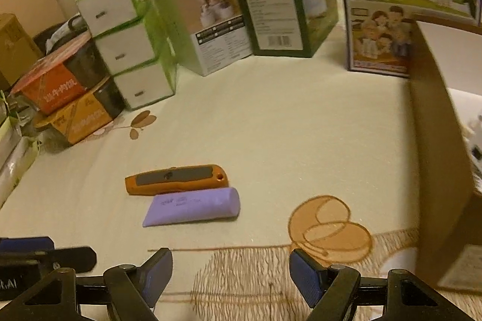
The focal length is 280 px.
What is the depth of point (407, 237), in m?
0.22
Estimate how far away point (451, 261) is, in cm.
14.0
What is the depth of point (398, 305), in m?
0.06
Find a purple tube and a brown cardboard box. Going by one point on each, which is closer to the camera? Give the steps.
Purple tube: pixel (182, 207), depth: about 28.6 cm
Brown cardboard box: pixel (9, 59), depth: about 53.4 cm
Depths: 28.6 < 53.4
Closer: purple tube
